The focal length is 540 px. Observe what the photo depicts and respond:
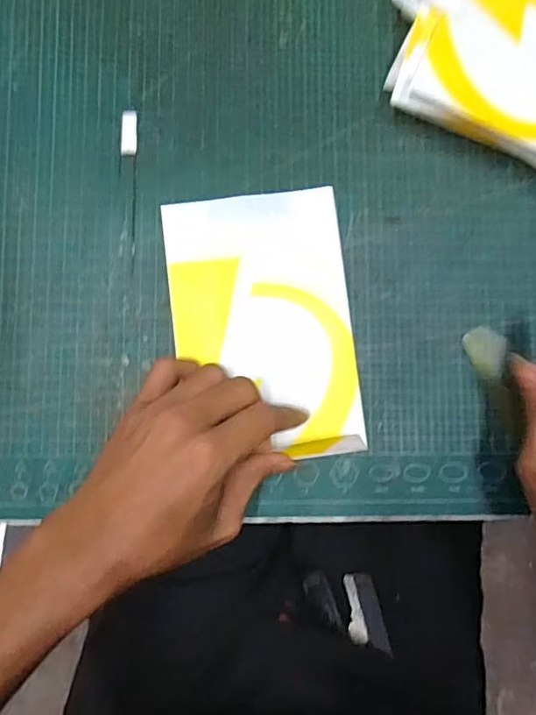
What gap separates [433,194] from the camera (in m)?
0.373

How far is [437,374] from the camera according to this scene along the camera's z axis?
35.9cm

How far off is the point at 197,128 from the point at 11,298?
170 millimetres

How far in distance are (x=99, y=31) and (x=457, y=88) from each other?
0.244m

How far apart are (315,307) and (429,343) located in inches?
3.13

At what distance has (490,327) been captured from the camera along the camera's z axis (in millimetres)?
365

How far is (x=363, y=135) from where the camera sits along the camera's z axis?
37.6cm

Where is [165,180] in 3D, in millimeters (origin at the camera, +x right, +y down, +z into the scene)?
(-69, -120, 367)

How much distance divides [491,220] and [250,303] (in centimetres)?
17.6

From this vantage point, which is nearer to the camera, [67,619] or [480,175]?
[67,619]

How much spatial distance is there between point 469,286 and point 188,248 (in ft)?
0.630

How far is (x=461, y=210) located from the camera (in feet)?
1.225

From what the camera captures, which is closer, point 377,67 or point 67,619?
point 67,619

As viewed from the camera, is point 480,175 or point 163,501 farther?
point 480,175

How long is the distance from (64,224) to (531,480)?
33.0 cm

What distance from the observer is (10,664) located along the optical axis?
26.7cm

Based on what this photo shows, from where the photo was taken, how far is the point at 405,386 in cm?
35.7

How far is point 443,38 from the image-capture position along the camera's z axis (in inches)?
13.77

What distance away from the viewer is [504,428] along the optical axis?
35.8 centimetres

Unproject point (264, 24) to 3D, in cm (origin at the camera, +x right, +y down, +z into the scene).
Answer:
(-0.3, -23.4, 38.1)

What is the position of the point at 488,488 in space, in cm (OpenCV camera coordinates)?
(14.4, 8.6, 35.4)
